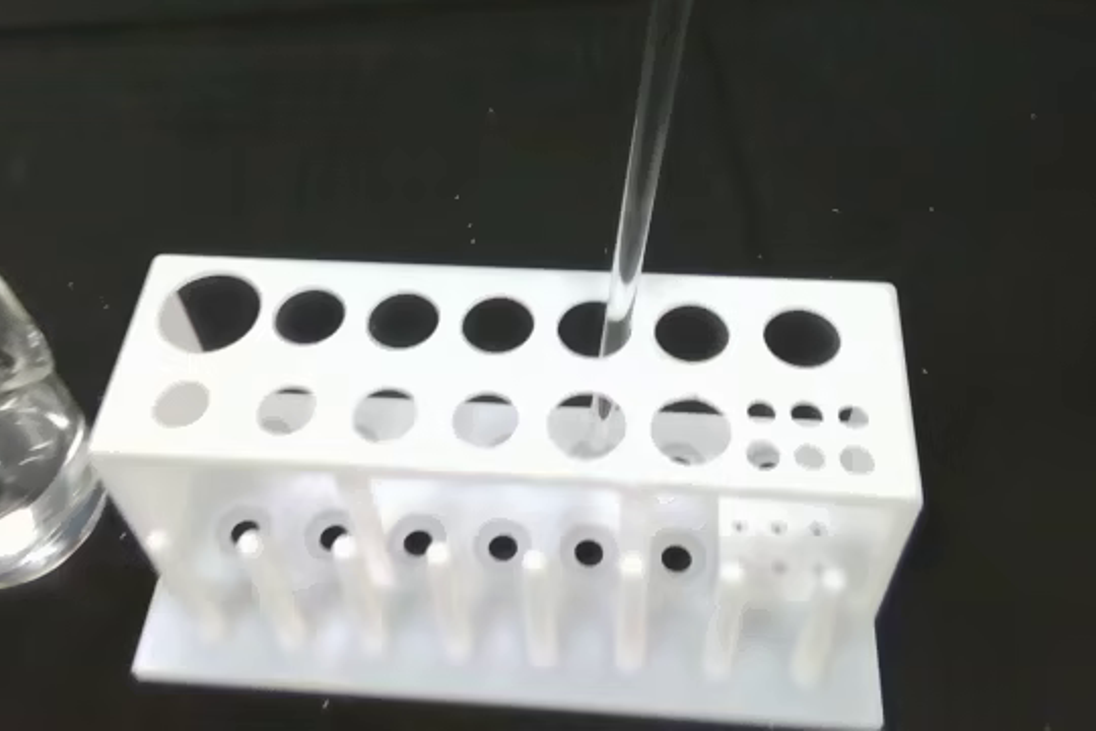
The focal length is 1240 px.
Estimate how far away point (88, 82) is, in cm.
56.7
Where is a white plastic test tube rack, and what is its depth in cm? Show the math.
Position in the image: (370, 502)
Edge pixels: (104, 476), (918, 507)
Apparent size = sqrt((918 - 104)^2 + (507 - 476)^2) = 815 px
Real size: about 22.4 cm
Distance from the camera = focal length * real size / apparent size = 1240 * 22.4 / 815 = 34.1 cm
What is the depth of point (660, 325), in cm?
37.8
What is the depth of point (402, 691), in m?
0.384
